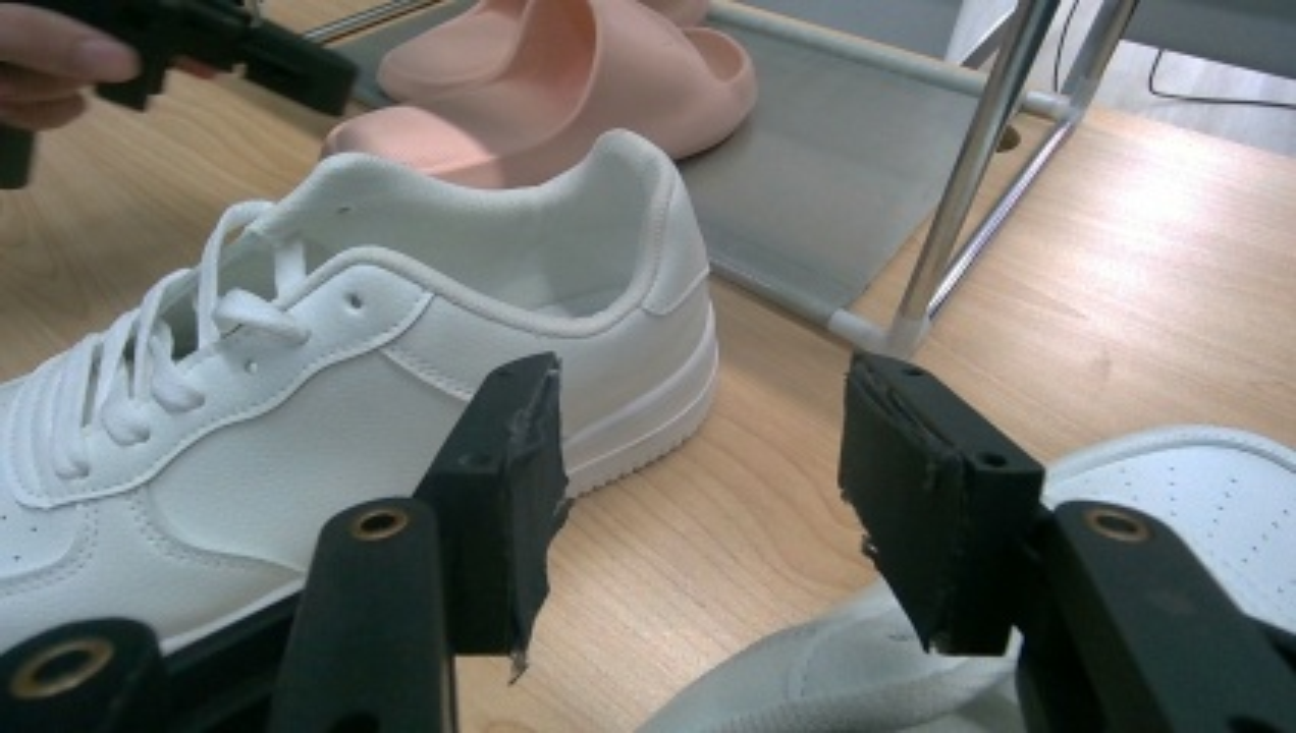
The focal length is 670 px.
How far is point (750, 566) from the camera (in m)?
0.218
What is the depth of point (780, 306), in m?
0.298
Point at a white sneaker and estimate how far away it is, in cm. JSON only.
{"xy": [255, 410], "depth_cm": 16.5}
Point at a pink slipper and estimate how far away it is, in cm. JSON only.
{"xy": [609, 68], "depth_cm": 33.5}
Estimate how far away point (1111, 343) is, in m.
0.284
